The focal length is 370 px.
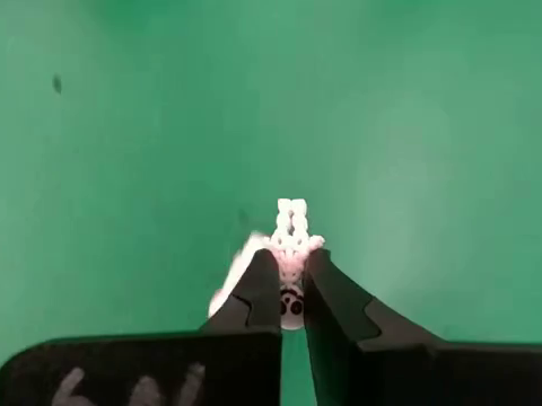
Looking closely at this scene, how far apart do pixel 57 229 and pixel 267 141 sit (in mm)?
97

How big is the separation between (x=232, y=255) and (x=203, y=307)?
23mm

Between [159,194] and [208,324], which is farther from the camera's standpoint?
[159,194]

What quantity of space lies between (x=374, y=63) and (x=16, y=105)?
163 mm

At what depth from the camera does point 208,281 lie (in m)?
0.148

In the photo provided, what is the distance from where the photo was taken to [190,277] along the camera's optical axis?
14.8cm

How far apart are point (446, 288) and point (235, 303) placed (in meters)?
0.106

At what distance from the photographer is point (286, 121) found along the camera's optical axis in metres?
0.158

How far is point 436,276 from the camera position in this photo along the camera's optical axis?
0.145 metres

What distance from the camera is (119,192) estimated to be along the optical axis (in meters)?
0.156

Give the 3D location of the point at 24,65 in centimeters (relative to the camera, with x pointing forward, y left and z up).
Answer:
(16.9, 11.6, 6.4)

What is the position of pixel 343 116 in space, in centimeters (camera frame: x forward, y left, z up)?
(15.8, -3.1, 3.7)

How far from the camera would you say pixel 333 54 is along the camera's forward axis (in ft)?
0.535

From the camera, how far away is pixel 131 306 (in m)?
0.148

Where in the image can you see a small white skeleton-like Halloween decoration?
(290,231)

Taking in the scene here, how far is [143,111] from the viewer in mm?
162

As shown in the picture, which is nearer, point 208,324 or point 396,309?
point 208,324
